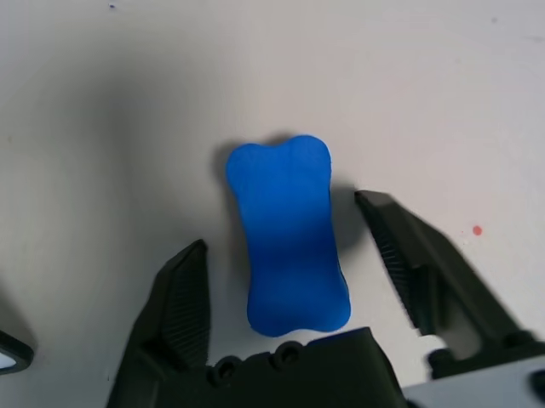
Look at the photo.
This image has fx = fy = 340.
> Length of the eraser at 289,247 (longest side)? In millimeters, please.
72 mm.
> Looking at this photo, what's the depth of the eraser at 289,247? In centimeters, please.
13 cm.
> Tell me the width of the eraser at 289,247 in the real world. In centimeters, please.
3 cm.
